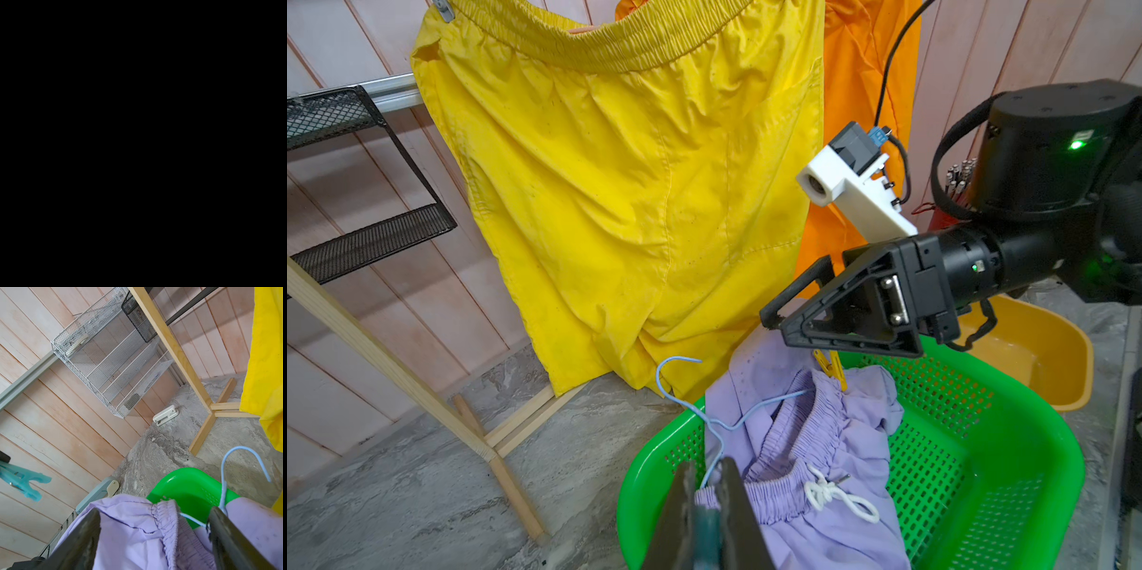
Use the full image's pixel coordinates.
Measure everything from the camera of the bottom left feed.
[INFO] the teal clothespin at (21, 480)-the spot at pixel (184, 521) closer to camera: The teal clothespin at (21, 480)
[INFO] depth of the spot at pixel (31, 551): 64.7 cm
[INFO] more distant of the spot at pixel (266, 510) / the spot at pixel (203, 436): The spot at pixel (203, 436)
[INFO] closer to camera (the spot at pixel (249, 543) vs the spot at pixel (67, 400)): The spot at pixel (249, 543)
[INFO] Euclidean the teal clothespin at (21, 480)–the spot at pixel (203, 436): 38.4 cm
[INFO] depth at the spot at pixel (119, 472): 63.3 cm
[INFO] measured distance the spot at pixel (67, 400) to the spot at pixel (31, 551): 55.3 cm
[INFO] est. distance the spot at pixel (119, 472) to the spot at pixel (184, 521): 44.0 cm
